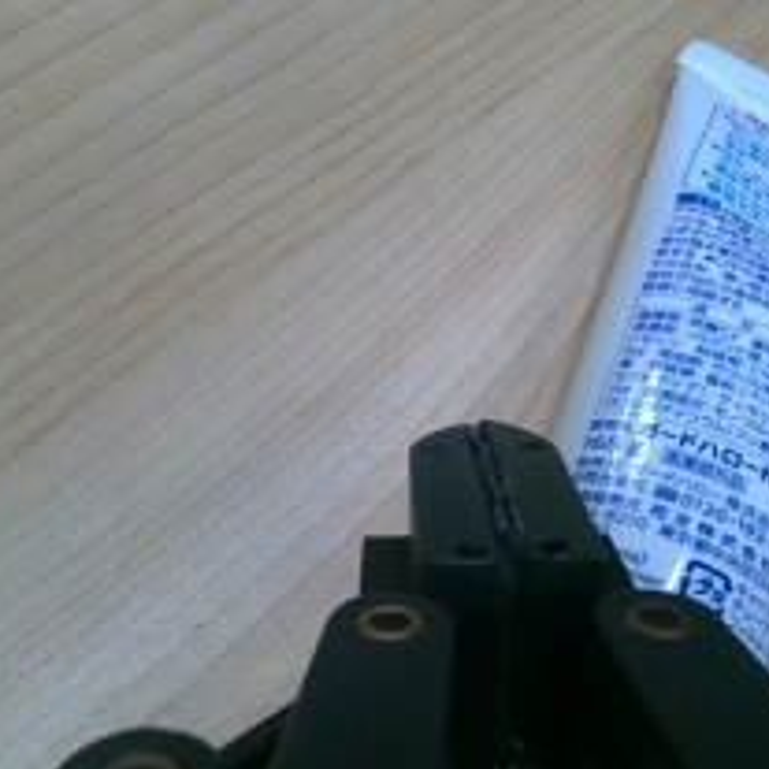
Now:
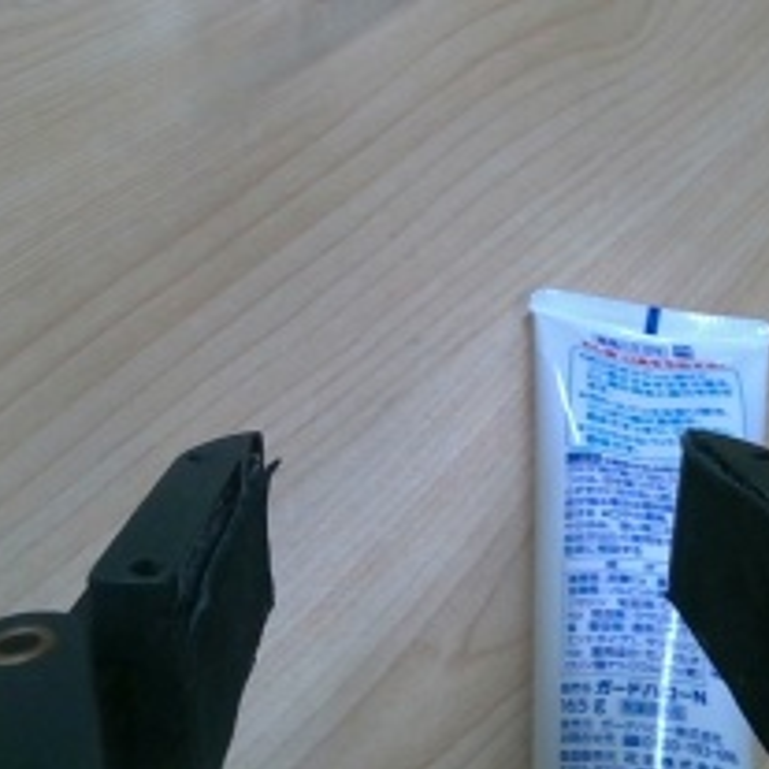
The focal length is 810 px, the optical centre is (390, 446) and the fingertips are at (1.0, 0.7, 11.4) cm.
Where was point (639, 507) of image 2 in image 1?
[752, 266]
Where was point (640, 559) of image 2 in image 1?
[739, 314]
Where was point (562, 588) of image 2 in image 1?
[629, 319]
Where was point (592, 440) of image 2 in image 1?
[714, 188]
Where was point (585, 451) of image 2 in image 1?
[702, 194]
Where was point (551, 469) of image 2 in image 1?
[657, 196]
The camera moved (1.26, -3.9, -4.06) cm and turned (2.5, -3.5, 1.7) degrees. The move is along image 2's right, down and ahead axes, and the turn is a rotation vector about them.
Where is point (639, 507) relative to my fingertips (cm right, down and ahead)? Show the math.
Same point in image 1: (752, 266)
Lens distortion: small
Without the rotation = (752, 266) rotated by (-2.5, 3.5, -1.7) degrees = (804, 286)
Shift in y = 286 - 507 = -221 px
Pixels from centre = 286 - 446 = -160 px
Depth = (focal length * move down - pixels from centre * move ahead) / shift = (810 * (-3.9) - (-160) * (-4.06)) / (-221) = (-3159 - 649.6) / (-221) = -3808.6 / (-221) = 17.2 cm
Right of the camera = (x - centre x) * depth / focal length = (639 - 390) * 17.2 / 810 = 5.3 cm
Down from the camera = (y - centre y) * depth / focal length = (507 - 446) * 17.2 / 810 = 1.3 cm
Offset = (right, down, depth) - fingertips = (5.3, 1.3, 17.2) - (1.0, 0.7, 11.4) = (4.3, 0.6, 5.8) cm
Would the fingertips close on that exact spot? no
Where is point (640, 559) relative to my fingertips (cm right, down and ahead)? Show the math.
Same point in image 1: (739, 314)
Lens distortion: small
Without the rotation = (739, 314) rotated by (-2.5, 3.5, -1.7) degrees = (793, 336)
Shift in y = 336 - 559 = -223 px
Pixels from centre = 336 - 446 = -110 px
Depth = (focal length * move down - pixels from centre * move ahead) / shift = (810 * (-3.9) - (-110) * (-4.06)) / (-223) = (-3159 - 446.6) / (-223) = -3605.6 / (-223) = 16.2 cm
Right of the camera = (x - centre x) * depth / focal length = (640 - 390) * 16.2 / 810 = 5.0 cm
Down from the camera = (y - centre y) * depth / focal length = (559 - 446) * 16.2 / 810 = 2.3 cm
Offset = (right, down, depth) - fingertips = (5.0, 2.3, 16.2) - (1.0, 0.7, 11.4) = (4.0, 1.6, 4.8) cm
Would the fingertips close on that exact spot? no
